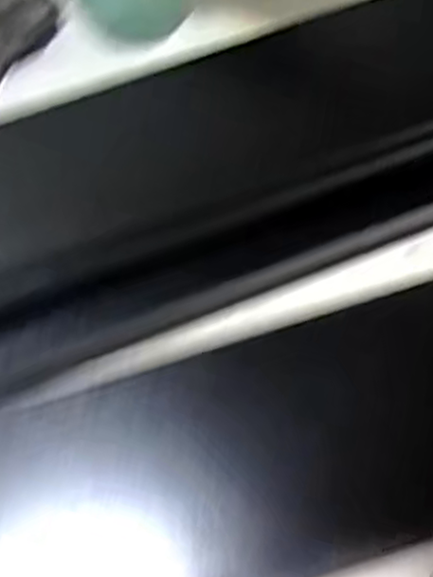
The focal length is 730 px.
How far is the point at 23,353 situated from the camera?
47.6 cm

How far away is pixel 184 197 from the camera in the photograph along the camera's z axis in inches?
16.97

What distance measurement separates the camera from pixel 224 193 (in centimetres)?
43.7

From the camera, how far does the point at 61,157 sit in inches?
16.90

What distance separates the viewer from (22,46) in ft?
1.94

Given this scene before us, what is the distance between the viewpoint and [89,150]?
1.428ft

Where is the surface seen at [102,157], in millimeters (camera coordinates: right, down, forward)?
(-65, -73, 433)

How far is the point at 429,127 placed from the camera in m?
0.45

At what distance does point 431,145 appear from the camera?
1.493ft

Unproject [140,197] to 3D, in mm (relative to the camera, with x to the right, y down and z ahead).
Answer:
(-43, -50, 427)

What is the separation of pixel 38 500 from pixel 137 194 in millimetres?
212

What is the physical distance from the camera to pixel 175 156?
0.43m

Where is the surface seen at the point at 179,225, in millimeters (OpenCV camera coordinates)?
(-21, -35, 434)
